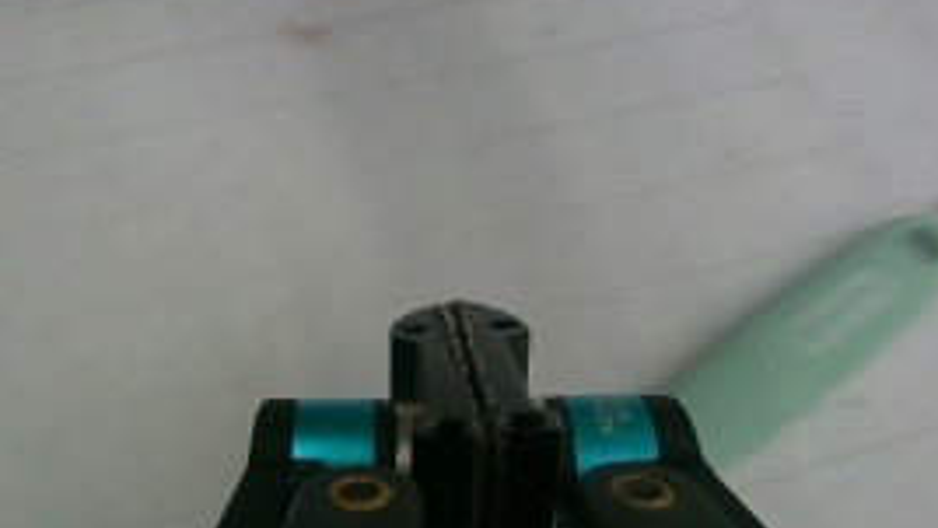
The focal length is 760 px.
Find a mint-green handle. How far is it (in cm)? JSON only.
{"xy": [813, 333], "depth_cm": 13.6}
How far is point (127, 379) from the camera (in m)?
0.128
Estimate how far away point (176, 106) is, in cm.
15.5
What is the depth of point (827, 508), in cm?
12.2
